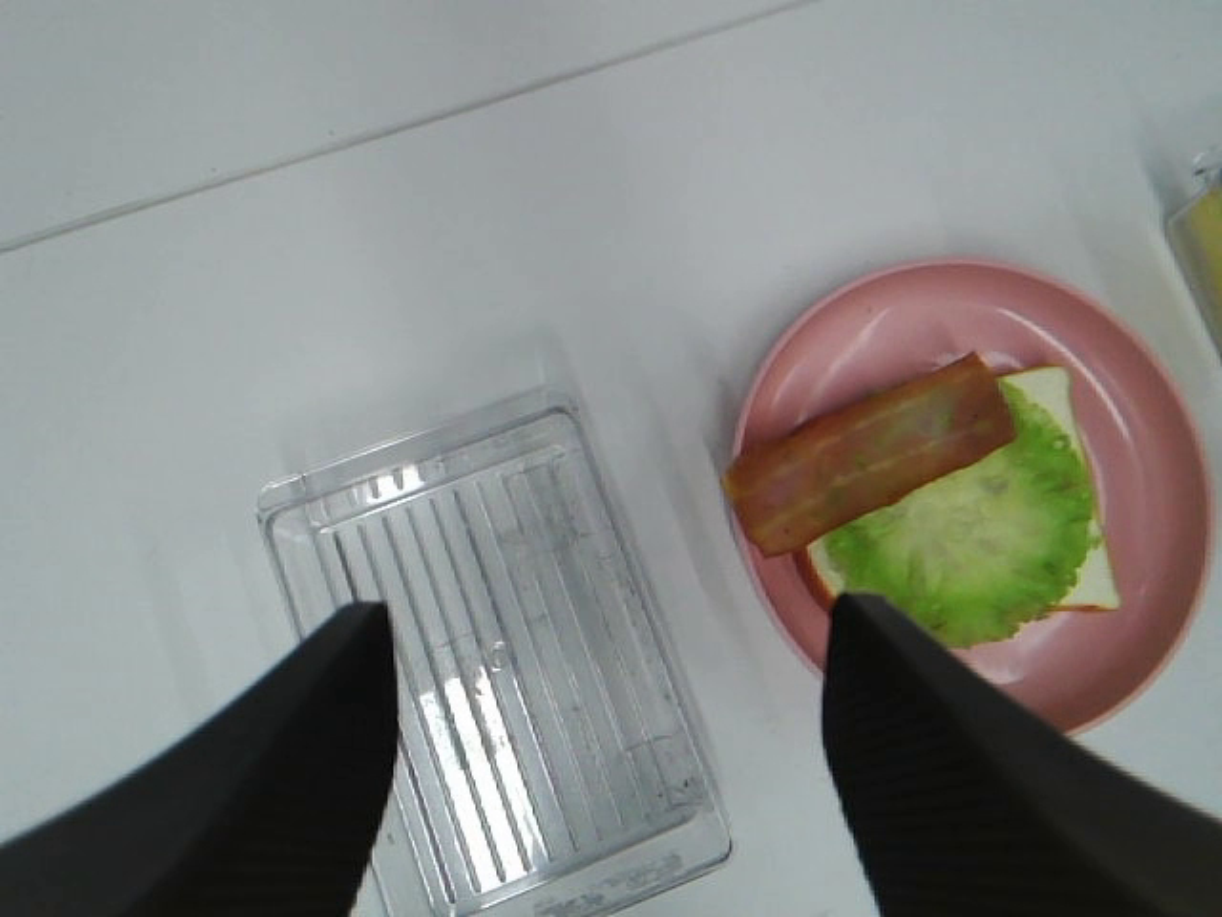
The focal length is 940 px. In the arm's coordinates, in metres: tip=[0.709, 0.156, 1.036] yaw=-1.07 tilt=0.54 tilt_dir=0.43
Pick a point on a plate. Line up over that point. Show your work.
Plate: pixel (1146, 480)
Spot straight below the gripper: (562, 609)
Gap right in the picture: about 0.260 m
Gap up in the picture: about 0.060 m
Picture right, in the arm's axes = (cos(yaw), sin(yaw)) = (cos(-1.07), sin(-1.07)) = (0.480, -0.877)
Picture up, in the arm's axes = (-sin(yaw), cos(yaw)) = (0.877, 0.480)
Move = gap right * picture right + gap up * picture up = 0.260 * (0.480, -0.877) + 0.060 * (0.877, 0.480) = (0.177, -0.199) m
New position = tip + move = (0.709, 0.156) + (0.177, -0.199) = (0.886, -0.043) m
Distance to move = sqrt(0.177^2 + (-0.199)^2) = 0.266 m
Already lined up (within 0.02 m)? 0.266 >= 0.02, so no
